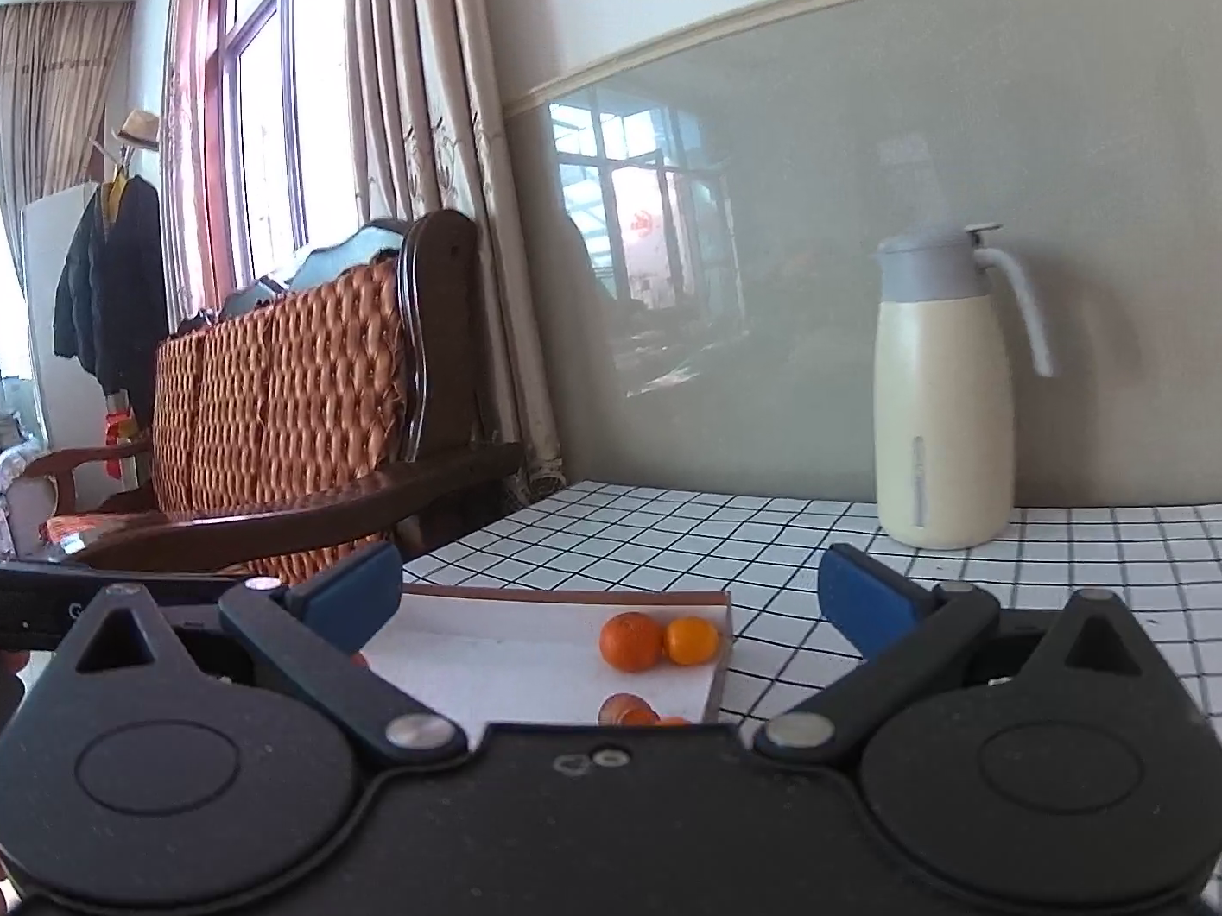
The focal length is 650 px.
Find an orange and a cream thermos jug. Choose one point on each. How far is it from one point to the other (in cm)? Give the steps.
Orange: pixel (629, 641), depth ≈ 40.5 cm
Cream thermos jug: pixel (941, 380), depth ≈ 48.0 cm
Offset in the image plane ≈ 31.0 cm
Depth offset = 48.0 - 40.5 = 7.5 cm
Distance = √(offset in the image plane² + depth offset²) = √(31.0² + 7.5²) = 31.9 cm
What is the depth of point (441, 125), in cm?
87.5
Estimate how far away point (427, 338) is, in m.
0.824
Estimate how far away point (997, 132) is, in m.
0.514
